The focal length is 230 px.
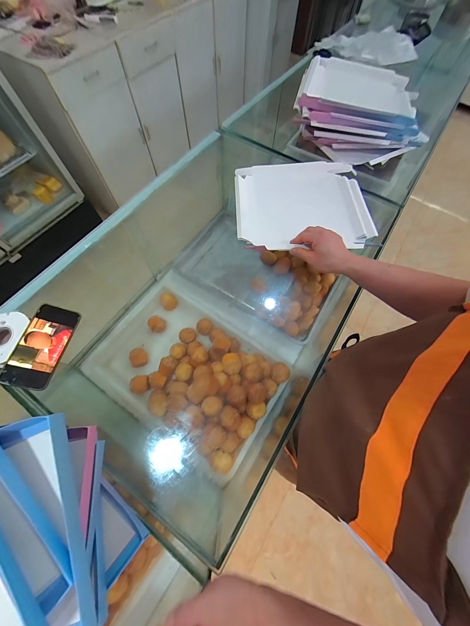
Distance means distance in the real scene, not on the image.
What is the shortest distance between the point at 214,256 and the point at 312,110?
558mm

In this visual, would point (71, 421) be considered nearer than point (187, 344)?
Yes

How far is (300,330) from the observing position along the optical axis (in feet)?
2.668

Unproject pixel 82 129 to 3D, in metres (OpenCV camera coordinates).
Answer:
(-0.880, -1.057, 1.320)

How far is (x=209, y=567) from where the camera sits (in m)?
0.342

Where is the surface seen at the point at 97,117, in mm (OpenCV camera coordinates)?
(-806, -1142, 1339)

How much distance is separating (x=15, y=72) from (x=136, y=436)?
1784mm

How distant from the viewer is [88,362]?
75.8cm

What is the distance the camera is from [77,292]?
143.3 cm

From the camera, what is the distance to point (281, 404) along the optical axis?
0.671m

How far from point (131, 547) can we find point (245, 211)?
0.781 metres

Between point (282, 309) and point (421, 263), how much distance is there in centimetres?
167.5

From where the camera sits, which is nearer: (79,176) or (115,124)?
(115,124)

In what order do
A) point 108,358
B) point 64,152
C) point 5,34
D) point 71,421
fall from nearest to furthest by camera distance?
point 71,421, point 108,358, point 5,34, point 64,152

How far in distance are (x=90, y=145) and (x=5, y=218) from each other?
692 millimetres

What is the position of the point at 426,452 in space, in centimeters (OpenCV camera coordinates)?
(15.2, 11.1, 18.1)

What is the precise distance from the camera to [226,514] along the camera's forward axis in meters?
0.613

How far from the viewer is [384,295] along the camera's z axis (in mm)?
460

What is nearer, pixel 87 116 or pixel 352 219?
pixel 352 219

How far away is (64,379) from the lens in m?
0.682

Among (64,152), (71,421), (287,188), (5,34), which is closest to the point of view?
(71,421)

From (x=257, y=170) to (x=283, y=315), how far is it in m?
0.461

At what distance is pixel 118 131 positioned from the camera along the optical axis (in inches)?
57.75
